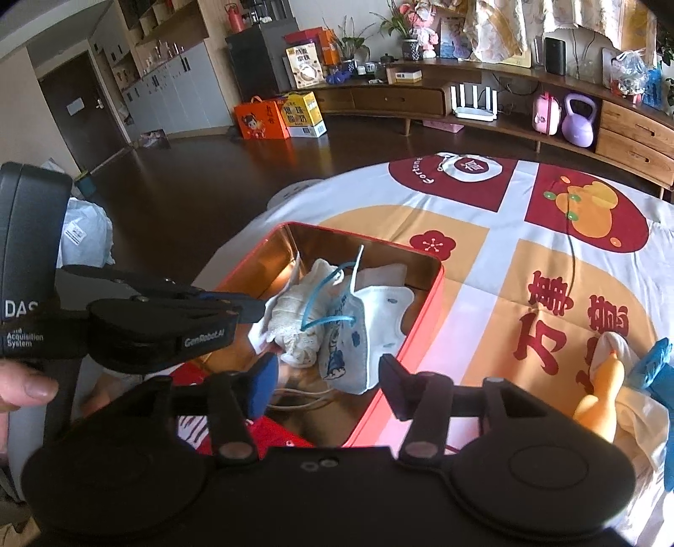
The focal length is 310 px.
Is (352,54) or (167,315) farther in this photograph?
(352,54)

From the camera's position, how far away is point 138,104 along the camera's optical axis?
3.170 metres

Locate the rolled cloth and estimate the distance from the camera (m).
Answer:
(295, 320), 0.253 m

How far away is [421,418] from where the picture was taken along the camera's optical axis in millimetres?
68

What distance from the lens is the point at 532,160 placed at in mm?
1300

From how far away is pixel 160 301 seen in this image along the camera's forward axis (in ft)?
0.480

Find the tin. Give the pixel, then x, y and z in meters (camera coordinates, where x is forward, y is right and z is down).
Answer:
[421, 320], at (0.220, 0.066, 0.024)

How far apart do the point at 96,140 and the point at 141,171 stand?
2.136 metres

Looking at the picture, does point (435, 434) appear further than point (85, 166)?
No

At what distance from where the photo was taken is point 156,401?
7.2 centimetres

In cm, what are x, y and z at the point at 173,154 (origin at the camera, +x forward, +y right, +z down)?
(271.5, -159.4, -135.7)

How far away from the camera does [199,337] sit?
0.142m

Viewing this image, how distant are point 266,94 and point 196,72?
37.38 inches

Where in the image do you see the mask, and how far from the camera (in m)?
(350, 337), 0.211 m

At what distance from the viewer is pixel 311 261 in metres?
0.364

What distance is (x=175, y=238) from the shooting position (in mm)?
1535

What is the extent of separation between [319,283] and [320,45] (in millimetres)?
2246

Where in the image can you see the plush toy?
[603,387]

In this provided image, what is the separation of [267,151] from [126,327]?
2.162 m

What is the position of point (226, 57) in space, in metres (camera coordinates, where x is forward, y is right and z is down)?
(2.033, -0.885, -1.954)

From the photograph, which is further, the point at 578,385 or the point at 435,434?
the point at 578,385
